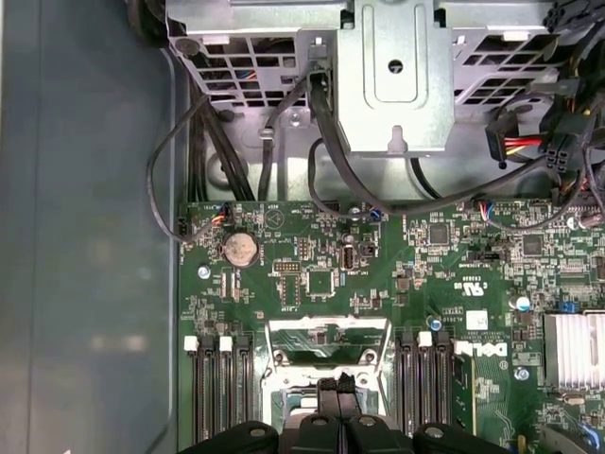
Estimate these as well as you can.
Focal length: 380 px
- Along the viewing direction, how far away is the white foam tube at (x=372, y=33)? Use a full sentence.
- I don't see a white foam tube.
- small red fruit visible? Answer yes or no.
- no
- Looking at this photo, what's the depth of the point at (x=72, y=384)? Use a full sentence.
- The point at (x=72, y=384) lies at roughly 13.4 centimetres from the camera.
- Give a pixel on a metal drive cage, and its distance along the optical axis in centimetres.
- (x=398, y=85), 15.4 centimetres
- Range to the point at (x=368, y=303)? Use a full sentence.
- The point at (x=368, y=303) is at a depth of 23.1 centimetres.
